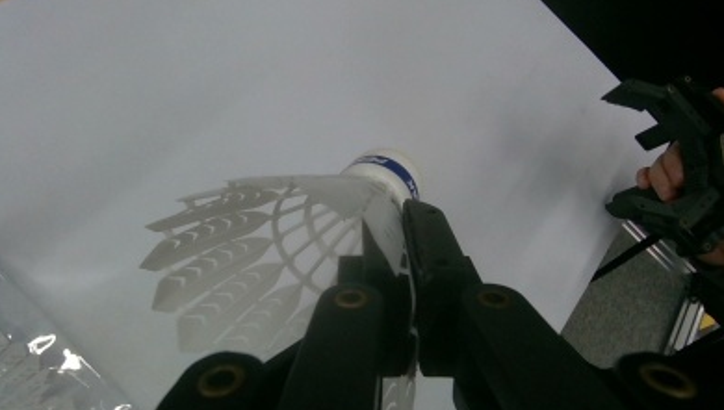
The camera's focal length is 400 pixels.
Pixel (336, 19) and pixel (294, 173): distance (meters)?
About 0.164m apart.
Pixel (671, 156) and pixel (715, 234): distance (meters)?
About 0.078m apart.
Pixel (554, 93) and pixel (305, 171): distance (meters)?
About 0.298m apart.
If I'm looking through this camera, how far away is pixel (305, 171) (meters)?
The camera is 0.331m from pixel (305, 171).
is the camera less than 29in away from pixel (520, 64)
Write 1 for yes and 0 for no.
1
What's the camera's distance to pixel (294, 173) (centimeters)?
It's about 32.7cm away.
